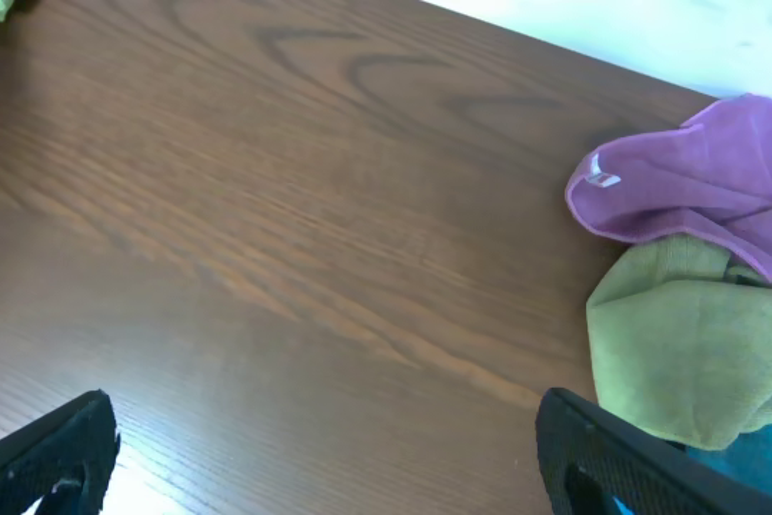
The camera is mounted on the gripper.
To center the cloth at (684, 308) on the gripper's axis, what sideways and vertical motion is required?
Right: 27.9 cm and down: 11.3 cm
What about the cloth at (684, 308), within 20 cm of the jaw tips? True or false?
False
